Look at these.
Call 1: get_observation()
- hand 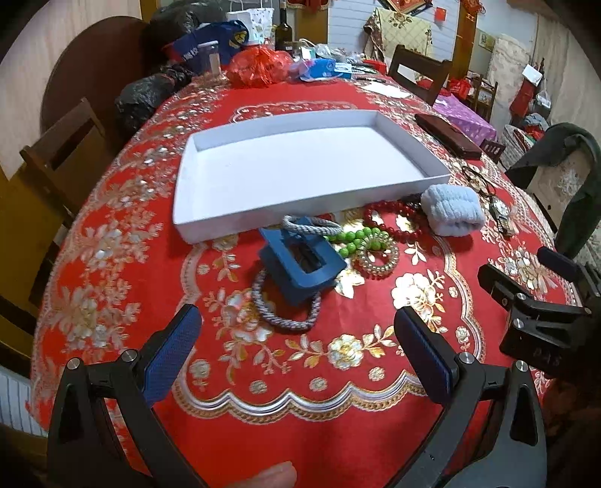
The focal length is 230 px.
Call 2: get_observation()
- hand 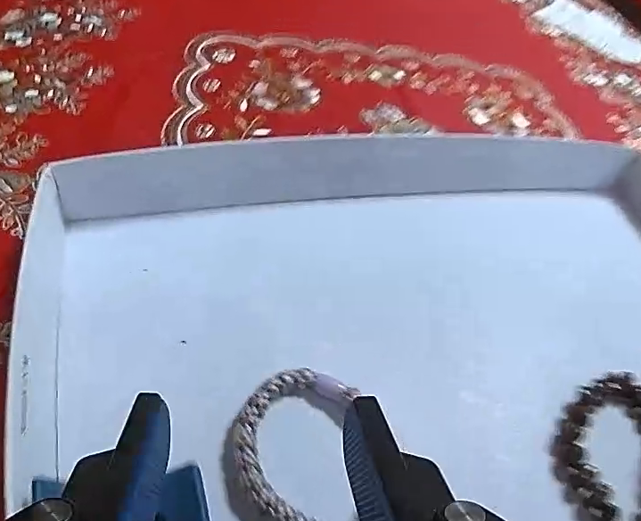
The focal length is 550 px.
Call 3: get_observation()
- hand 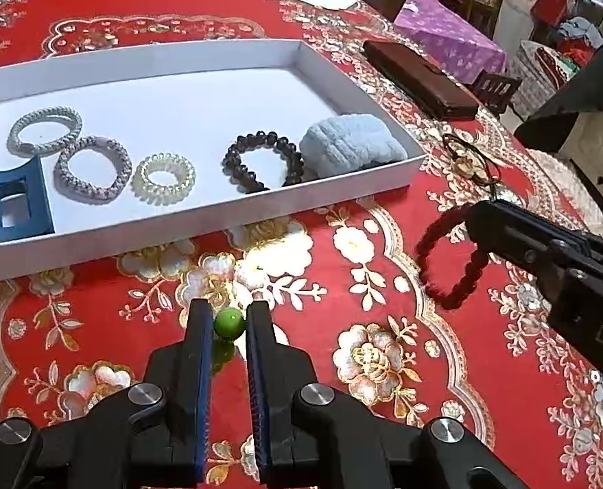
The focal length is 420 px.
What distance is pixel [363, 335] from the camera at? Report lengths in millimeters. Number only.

250

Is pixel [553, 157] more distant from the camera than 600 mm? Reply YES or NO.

YES.

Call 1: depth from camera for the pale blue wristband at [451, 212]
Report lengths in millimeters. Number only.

194

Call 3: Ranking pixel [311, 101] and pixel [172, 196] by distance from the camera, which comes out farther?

pixel [311, 101]

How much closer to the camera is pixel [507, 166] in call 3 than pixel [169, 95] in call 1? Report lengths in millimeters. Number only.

278

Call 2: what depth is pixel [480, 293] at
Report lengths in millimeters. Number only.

242

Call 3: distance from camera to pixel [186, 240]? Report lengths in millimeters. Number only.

259

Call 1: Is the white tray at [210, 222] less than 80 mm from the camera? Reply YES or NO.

NO.

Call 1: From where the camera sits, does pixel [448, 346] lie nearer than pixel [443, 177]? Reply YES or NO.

YES.

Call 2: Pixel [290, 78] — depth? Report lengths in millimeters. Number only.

347

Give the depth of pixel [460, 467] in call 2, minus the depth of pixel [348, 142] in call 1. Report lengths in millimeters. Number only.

-158

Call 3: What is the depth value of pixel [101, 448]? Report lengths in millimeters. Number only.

63

